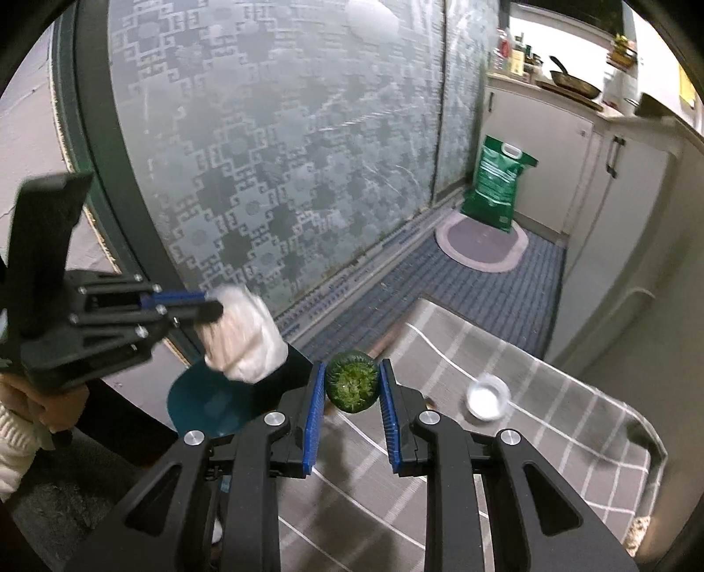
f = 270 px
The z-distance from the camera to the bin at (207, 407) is 41.6 centimetres.
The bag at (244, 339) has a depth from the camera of 17.7 centimetres.
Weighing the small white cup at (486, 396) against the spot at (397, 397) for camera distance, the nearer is the spot at (397, 397).
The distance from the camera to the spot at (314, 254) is 63.1 centimetres.
